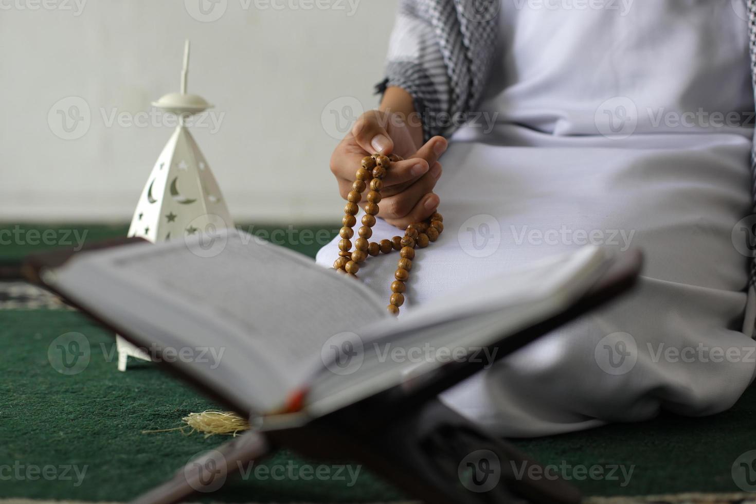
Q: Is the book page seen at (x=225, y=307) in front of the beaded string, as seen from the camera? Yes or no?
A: Yes
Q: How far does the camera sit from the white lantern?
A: Roughly 40.3in
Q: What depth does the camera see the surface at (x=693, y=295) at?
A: Roughly 34.7in
